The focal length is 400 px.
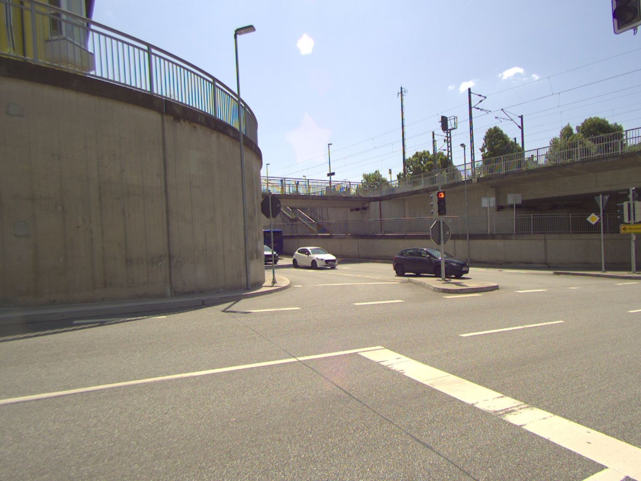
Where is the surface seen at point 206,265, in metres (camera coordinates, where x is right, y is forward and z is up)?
(-3.32, 11.65, -0.69)

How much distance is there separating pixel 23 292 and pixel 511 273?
60.9 feet

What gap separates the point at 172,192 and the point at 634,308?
11661mm

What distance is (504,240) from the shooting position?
27.1 metres

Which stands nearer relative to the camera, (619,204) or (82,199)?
(82,199)

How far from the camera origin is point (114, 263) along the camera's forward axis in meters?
9.24

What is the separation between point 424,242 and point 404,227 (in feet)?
19.7

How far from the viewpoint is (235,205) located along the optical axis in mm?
13360

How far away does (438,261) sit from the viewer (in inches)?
589

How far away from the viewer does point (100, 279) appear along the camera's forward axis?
9.00 metres

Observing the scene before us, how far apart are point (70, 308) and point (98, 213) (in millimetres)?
2289

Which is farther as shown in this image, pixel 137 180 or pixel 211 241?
pixel 211 241

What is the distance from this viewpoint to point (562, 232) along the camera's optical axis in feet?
84.7

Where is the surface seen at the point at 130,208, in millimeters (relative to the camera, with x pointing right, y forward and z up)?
(-4499, 9591, 716)

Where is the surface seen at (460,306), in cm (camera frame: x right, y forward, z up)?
(335, 926, -151)

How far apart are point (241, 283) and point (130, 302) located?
5.17m

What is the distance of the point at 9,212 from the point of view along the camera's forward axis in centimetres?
790

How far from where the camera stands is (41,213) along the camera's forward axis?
825cm

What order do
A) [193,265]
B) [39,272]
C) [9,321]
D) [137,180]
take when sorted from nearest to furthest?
[9,321], [39,272], [137,180], [193,265]

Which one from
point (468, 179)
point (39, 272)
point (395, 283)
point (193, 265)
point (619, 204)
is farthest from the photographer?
point (619, 204)

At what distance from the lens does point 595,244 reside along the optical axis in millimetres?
25619

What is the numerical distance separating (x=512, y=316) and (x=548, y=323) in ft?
2.47

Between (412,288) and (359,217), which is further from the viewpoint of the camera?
(359,217)
